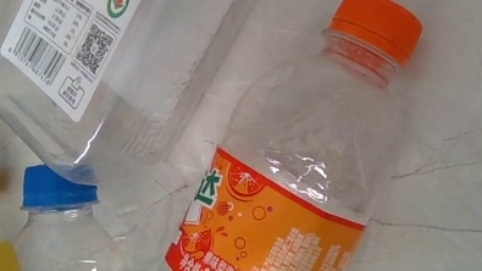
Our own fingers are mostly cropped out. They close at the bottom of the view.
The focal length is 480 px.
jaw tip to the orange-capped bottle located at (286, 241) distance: 5 cm
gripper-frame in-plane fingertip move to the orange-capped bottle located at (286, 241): right by 1 cm and down by 3 cm
